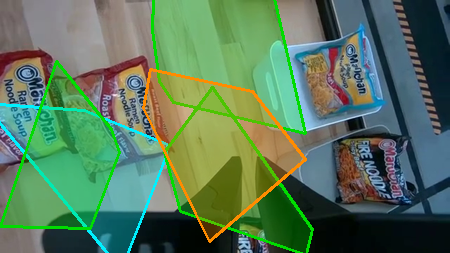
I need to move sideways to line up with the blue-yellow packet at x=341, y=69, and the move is 7.1 in right.
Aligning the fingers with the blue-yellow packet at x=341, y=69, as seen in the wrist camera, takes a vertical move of 0.5 in up.
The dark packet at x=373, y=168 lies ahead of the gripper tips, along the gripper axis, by 9.0 in.
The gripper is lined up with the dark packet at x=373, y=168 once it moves 9.0 in right and 5.4 in down.
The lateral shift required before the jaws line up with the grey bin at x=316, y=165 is 6.0 in right.
